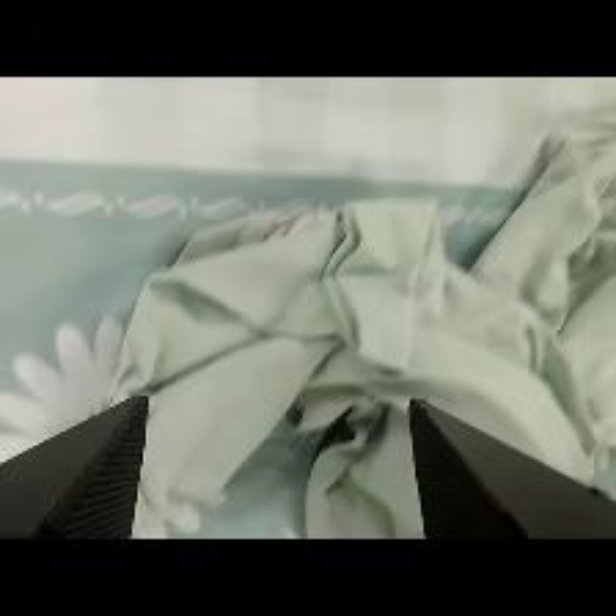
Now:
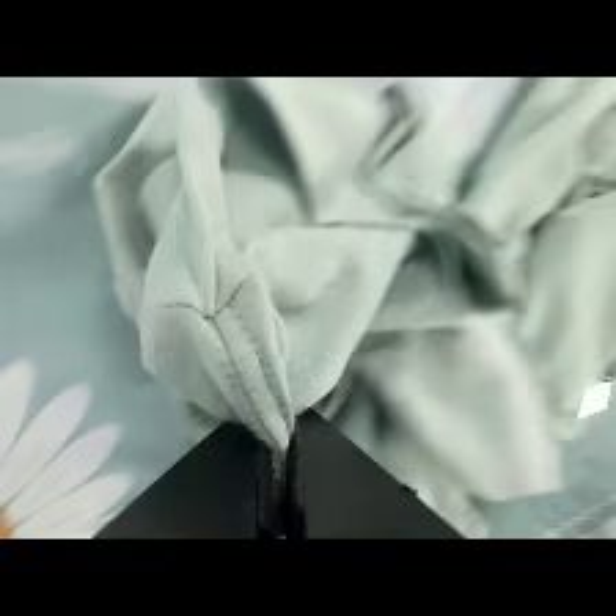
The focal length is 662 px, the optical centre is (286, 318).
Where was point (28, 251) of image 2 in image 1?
[150, 260]
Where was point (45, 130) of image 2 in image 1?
[158, 183]
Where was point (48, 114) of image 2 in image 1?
[159, 173]
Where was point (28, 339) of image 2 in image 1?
[152, 318]
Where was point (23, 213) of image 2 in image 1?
[146, 235]
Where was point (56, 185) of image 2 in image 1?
[166, 217]
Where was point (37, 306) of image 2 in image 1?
[157, 296]
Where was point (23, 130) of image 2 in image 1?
[144, 184]
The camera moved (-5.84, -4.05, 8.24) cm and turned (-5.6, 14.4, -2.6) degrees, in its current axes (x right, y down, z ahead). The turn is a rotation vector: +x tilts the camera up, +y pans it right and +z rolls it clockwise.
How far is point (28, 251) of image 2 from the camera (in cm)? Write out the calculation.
Same point in image 1: (150, 260)
Lens distortion: small
Corrected for the turn = (150, 260) rotated by (5.6, -14.4, 2.6) degrees = (-36, 175)
Disparity in y = 175 - 251 = -76 px
Pixels from centre = 175 - 318 = -143 px
Depth = (focal length · move down - pixels from centre · move ahead) / disparity = (662 · (-4.05) - (-143) · 8.24) / (-76) = (-2681.1 - (-1178.32)) / (-76) = -1502.78 / (-76) = 19.8 cm
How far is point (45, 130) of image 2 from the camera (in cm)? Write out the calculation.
Same point in image 1: (158, 183)
Lens distortion: small
Corrected for the turn = (158, 183) rotated by (5.6, -14.4, 2.6) degrees = (-25, 88)
Disparity in x = -25 - 45 = -70 px
Pixels from centre = -25 - 286 = -311 px
Depth = (focal length · move right - pixels from centre · move ahead) / disparity = (662 · (-5.84) - (-311) · 8.24) / (-70) = (-3866.08 - (-2562.64)) / (-70) = -1303.44 / (-70) = 18.6 cm
